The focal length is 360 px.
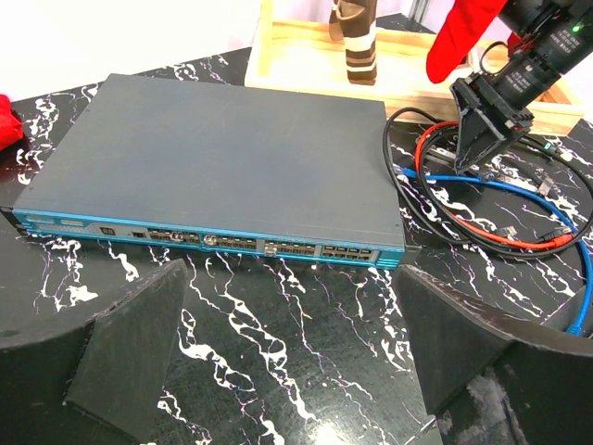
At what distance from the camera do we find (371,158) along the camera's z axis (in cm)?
49.0

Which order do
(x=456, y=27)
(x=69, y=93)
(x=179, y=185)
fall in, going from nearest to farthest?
(x=179, y=185) → (x=456, y=27) → (x=69, y=93)

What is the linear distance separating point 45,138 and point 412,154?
0.557 m

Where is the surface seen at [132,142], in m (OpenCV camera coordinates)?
(-0.218, -0.111, 0.475)

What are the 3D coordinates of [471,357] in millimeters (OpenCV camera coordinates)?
(43, 33, 89)

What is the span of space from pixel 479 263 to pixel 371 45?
360 mm

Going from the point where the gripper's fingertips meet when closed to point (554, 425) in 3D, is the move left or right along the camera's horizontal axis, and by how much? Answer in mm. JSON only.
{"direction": "right", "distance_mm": 48}

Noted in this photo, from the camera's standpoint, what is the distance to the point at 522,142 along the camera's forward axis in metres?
0.607

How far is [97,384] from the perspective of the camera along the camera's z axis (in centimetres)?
8.1

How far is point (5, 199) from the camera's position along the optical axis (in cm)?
45.5

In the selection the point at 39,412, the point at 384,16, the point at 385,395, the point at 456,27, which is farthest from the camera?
the point at 384,16

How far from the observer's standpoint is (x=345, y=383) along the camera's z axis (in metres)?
0.352

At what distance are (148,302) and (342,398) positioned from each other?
0.287 metres

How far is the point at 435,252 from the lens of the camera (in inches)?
17.98

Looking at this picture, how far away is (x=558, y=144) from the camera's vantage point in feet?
2.029

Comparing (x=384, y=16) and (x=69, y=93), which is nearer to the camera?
(x=69, y=93)

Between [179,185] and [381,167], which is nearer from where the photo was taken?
[179,185]

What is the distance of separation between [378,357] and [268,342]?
0.114 metres

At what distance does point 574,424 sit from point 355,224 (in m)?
0.360

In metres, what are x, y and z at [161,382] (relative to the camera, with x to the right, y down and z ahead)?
(-0.047, 0.054, 0.123)

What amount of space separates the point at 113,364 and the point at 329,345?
0.309 metres

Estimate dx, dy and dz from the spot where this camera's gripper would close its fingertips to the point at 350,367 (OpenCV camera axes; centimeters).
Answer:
(5.5, 12.3, 21.2)

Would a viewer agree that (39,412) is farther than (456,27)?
No

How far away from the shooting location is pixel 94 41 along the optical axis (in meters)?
0.582

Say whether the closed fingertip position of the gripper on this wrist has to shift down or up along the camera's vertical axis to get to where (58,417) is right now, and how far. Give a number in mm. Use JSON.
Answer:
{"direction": "down", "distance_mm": 18}

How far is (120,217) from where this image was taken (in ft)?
1.306

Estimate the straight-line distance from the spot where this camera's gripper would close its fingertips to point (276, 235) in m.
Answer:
0.252
